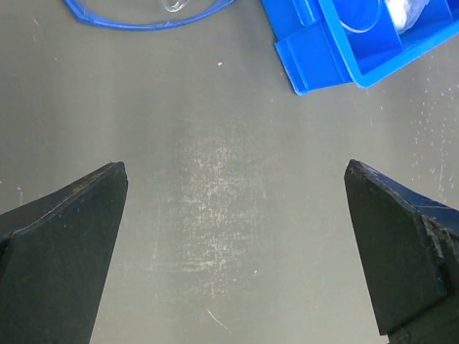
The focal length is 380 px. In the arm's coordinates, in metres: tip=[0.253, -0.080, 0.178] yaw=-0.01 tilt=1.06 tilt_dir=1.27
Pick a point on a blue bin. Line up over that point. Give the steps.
Blue bin: at (320, 56)
Spot straight below the gripper: (140, 170)
Error right in the image ≈ 0.132 m
Error up in the image ≈ 0.093 m
Image right, in the arm's axes = (cos(yaw), sin(yaw)) = (cos(-0.01), sin(-0.01)) = (1.000, -0.010)
Image up, in the arm's axes = (-sin(yaw), cos(yaw)) = (0.010, 1.000)
Move = error right · image right + error up · image up = 0.132 · (1.000, -0.010) + 0.093 · (0.010, 1.000) = (0.133, 0.092) m
Target = tip + move = (0.253, -0.080) + (0.133, 0.092) = (0.386, 0.012) m
Length of the move = √(0.133² + 0.092²) = 0.162 m
Lined up before the move (within 0.02 m)? 0.162 ≥ 0.02, so no
